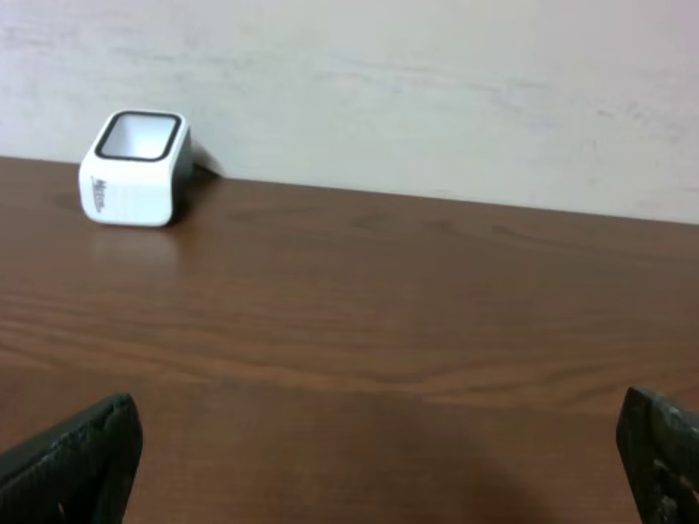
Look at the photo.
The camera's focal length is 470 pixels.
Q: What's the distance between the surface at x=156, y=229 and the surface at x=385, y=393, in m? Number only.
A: 0.303
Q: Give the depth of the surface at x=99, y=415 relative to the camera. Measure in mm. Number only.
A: 86
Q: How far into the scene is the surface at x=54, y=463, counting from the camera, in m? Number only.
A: 0.074
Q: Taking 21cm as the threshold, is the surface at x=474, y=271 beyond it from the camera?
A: Yep
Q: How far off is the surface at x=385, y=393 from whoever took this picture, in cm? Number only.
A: 32.0
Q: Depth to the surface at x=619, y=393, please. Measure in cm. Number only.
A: 33.5
